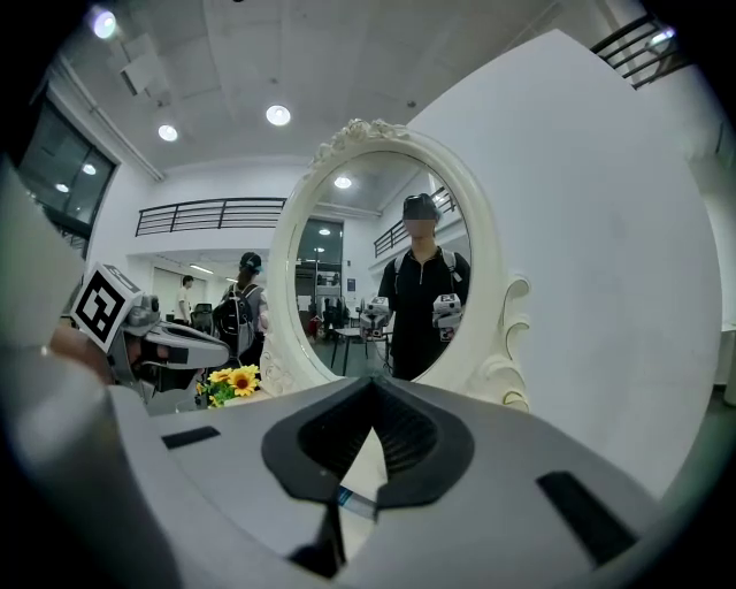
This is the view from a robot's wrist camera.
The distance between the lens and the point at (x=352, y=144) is 14.1 in.
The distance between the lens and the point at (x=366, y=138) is 13.3 in.
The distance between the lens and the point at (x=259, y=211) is 129.8 in.
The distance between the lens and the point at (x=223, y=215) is 121.0 in.
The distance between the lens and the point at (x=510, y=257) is 8.5 in.
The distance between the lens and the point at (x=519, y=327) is 8.0 in.
